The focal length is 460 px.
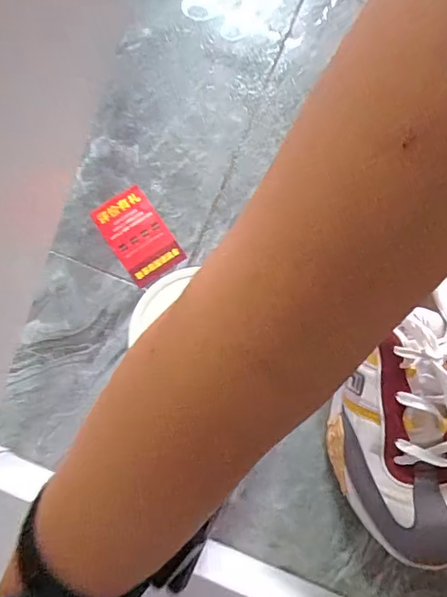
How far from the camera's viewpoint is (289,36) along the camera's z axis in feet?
1.524

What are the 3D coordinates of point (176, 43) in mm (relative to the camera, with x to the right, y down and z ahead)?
(-47, -254, 458)

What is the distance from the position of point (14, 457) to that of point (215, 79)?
0.394 m

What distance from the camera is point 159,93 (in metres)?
0.453

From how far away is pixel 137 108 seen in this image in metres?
0.450

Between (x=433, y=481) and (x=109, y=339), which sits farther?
(x=109, y=339)

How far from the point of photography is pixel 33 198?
0.468m

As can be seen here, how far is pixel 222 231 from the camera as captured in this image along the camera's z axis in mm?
428

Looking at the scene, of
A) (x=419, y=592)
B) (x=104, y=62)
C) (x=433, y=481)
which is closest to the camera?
(x=433, y=481)

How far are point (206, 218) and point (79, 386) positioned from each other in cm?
18.8

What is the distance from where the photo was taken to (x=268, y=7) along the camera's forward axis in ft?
2.246

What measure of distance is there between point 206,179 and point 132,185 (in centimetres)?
7.0

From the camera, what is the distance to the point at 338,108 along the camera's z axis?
0.454 feet

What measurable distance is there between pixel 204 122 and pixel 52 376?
276 mm

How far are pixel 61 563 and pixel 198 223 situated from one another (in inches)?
11.93

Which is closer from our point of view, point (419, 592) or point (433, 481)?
point (433, 481)

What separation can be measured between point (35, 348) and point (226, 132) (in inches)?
10.58

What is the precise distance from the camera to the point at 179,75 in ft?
1.481

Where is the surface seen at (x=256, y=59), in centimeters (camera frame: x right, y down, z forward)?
(3.3, -23.6, 45.6)

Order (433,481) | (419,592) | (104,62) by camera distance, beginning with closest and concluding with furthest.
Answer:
(433,481), (419,592), (104,62)

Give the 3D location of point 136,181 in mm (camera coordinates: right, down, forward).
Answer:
(-82, -111, 436)

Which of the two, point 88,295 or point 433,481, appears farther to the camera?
point 88,295

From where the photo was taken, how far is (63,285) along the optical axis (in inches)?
16.23
